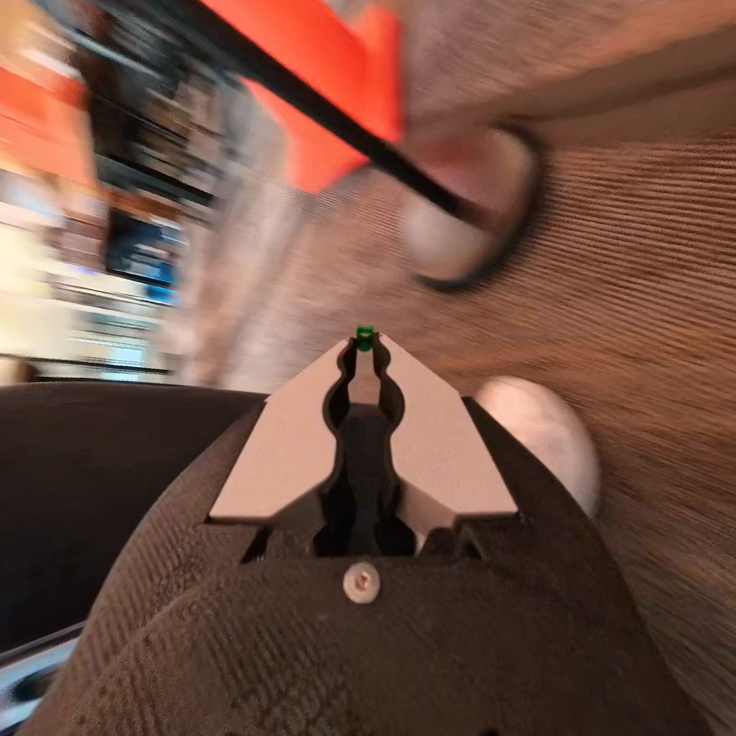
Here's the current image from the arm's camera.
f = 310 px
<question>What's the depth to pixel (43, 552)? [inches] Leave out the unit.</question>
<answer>7.0</answer>
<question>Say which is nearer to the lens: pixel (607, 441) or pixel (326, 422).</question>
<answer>pixel (326, 422)</answer>
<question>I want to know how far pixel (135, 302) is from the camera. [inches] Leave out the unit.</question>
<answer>141.0</answer>
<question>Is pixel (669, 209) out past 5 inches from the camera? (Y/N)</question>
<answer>Y</answer>
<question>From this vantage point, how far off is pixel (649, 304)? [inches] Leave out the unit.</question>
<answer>12.2</answer>
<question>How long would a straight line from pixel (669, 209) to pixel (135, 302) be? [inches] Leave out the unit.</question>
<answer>176.2</answer>
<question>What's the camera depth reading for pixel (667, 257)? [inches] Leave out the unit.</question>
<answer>11.9</answer>
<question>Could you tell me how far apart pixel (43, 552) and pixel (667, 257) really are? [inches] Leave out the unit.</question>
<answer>21.3</answer>
